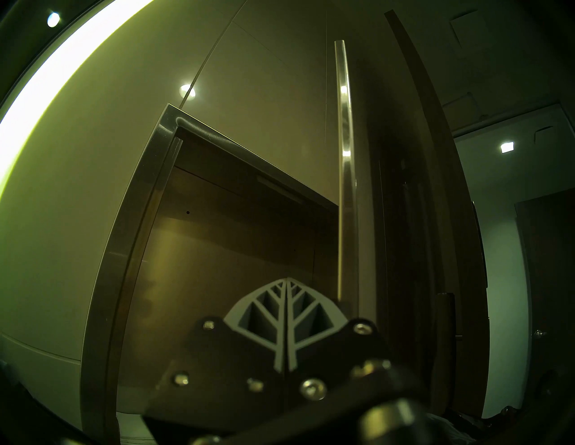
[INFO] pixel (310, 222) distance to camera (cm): 50.7
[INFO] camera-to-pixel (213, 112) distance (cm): 31.7
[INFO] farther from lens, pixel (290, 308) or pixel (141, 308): pixel (141, 308)
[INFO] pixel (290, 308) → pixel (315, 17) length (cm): 98.7
